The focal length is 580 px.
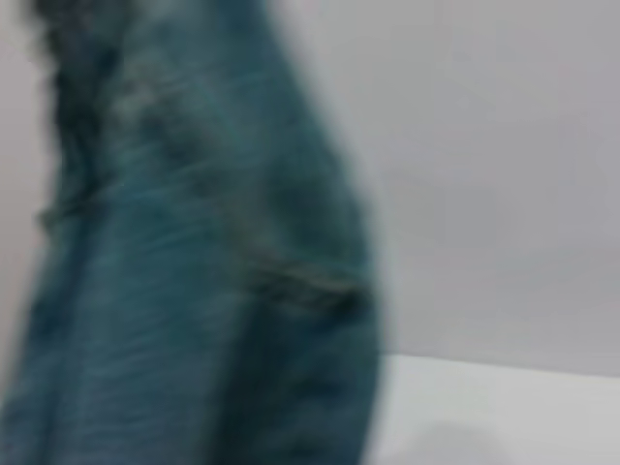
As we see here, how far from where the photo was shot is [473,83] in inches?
13.74

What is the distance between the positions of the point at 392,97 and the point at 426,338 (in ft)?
0.612

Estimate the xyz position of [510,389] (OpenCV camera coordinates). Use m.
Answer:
(0.127, 0.103, 0.389)

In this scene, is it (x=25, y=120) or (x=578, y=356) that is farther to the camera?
(x=25, y=120)

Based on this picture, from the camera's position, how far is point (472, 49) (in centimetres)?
34.1

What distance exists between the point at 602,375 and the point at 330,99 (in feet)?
0.832

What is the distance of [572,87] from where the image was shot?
0.316 metres

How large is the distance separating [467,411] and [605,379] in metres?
0.088

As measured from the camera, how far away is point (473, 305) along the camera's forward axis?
1.357 feet

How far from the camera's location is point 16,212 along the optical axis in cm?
73.0

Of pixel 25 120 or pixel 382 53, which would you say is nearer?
pixel 382 53

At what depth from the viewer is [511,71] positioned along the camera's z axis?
1.092ft

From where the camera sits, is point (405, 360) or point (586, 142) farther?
point (405, 360)

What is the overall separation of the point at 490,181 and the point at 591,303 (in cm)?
9.6

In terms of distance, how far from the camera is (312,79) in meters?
0.414

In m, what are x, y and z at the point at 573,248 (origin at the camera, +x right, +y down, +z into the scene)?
(0.154, 0.009, 0.354)

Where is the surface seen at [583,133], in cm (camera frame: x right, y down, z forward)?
(14.6, -5.5, 32.2)

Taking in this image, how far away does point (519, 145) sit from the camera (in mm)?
347

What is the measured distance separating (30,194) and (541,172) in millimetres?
579

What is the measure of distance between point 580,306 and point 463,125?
0.439 ft

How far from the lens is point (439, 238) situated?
40.8 centimetres
